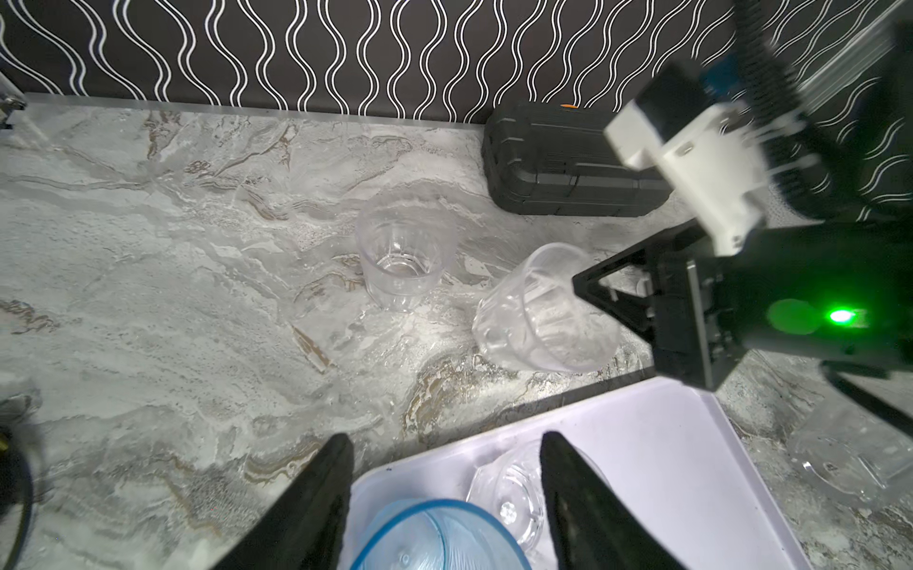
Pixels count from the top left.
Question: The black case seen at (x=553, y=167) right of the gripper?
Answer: yes

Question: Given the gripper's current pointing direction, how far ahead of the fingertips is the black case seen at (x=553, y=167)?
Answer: 31.9 cm forward.

